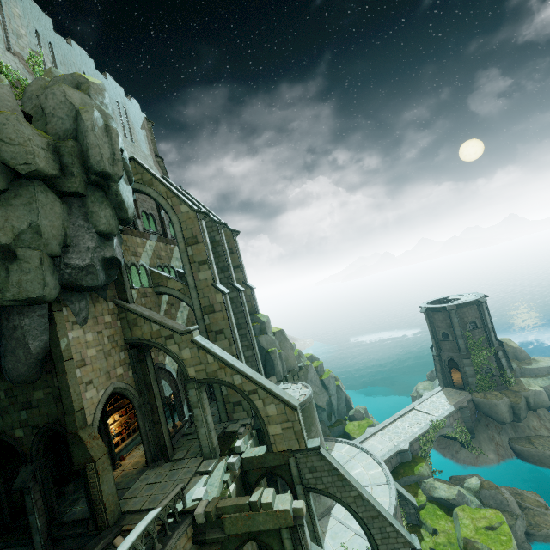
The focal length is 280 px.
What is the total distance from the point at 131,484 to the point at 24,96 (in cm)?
2238

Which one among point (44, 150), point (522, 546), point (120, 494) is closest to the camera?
point (44, 150)

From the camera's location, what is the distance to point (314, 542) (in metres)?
15.1

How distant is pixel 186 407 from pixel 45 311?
12.6 meters

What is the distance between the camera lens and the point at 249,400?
1580 centimetres

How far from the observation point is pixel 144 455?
722 inches

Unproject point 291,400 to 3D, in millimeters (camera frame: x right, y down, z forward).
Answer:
(953, 7108, 15633)

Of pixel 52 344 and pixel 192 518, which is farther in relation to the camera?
pixel 52 344

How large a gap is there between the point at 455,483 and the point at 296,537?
20522 millimetres

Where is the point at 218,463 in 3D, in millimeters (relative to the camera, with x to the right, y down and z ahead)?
(-3213, 10766, 15695)

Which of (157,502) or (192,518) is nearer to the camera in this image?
(192,518)

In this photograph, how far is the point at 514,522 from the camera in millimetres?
19547

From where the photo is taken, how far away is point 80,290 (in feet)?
46.7

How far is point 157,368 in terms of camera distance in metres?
19.2

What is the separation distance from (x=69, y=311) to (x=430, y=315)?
35.4 metres

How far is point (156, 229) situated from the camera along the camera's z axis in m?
25.0

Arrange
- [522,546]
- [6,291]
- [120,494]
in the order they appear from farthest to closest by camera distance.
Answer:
1. [522,546]
2. [120,494]
3. [6,291]

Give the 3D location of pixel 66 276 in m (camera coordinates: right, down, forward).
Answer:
(-10.15, 0.06, 13.40)

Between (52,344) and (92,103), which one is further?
(92,103)

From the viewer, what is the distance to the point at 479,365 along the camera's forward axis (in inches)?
1192

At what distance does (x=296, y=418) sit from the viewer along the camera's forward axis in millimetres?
15336

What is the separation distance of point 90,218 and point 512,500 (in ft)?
114

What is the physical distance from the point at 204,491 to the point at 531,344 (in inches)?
3588
